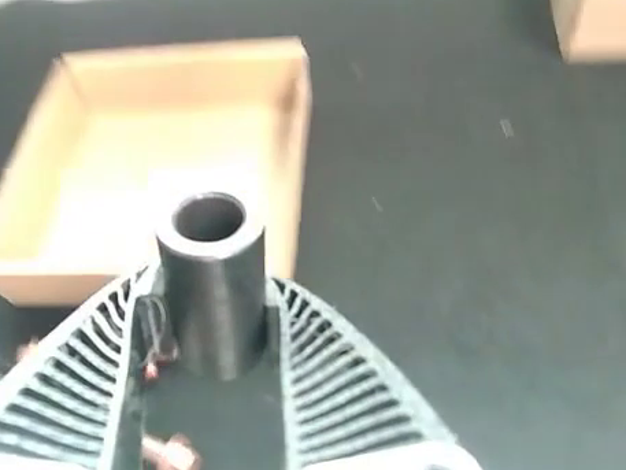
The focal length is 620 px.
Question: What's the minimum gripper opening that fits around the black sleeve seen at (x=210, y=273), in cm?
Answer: 1.9 centimetres

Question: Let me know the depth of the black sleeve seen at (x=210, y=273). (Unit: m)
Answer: 0.102 metres

